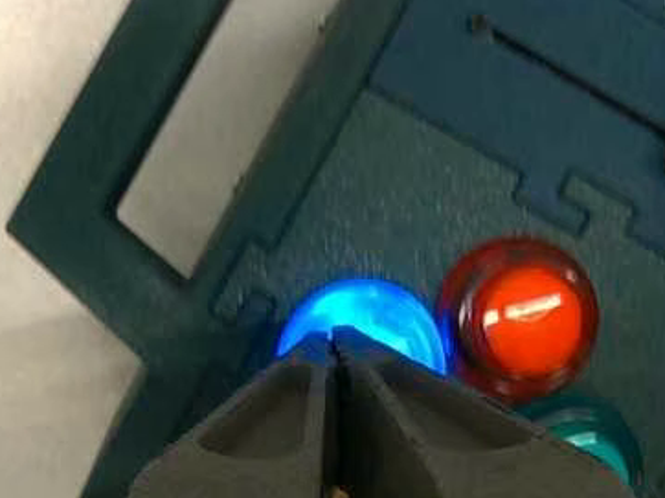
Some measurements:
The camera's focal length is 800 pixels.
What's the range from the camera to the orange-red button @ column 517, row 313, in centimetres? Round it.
15
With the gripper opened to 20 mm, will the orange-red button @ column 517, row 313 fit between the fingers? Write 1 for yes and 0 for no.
0
